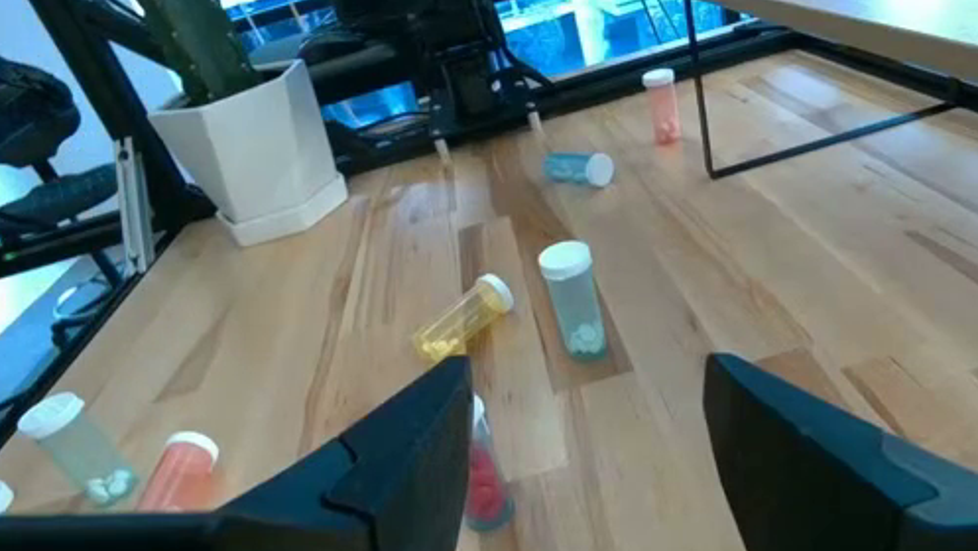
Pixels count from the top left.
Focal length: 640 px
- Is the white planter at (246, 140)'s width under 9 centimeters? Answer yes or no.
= no
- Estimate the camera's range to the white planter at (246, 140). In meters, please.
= 0.555
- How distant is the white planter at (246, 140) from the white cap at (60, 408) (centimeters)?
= 29.9
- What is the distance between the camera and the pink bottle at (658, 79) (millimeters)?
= 575
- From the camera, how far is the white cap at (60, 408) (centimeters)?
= 31.9
